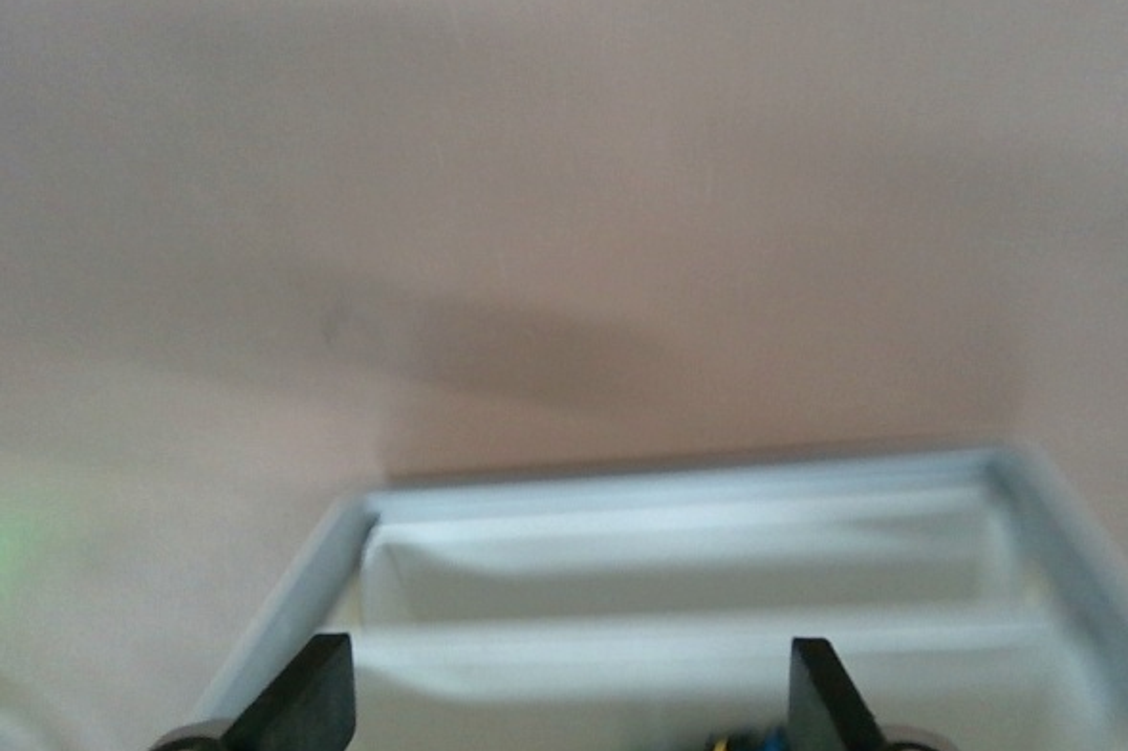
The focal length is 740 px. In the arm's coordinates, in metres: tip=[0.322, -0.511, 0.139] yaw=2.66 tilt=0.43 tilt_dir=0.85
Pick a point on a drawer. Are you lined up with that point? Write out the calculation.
Drawer: pixel (689, 648)
Spot straight below the gripper: (629, 375)
Error right in the image ~ 0.026 m
Error up in the image ~ -0.056 m
Image right, in the arm's axes = (cos(yaw), sin(yaw)) = (cos(2.66), sin(2.66)) = (-0.886, 0.463)
Image up, in the arm's axes = (-sin(yaw), cos(yaw)) = (-0.463, -0.886)
Move = error right * image right + error up * image up = 0.026 * (-0.886, 0.463) + (-0.056) * (-0.463, -0.886) = (0.003, 0.062) m
Goal = tip + move = (0.322, -0.511) + (0.003, 0.062) = (0.325, -0.449) m
Distance to move = sqrt(0.003**2 + 0.062**2) = 0.062 m
Lined up (within 0.02 m)? 0.062 >= 0.02, so no
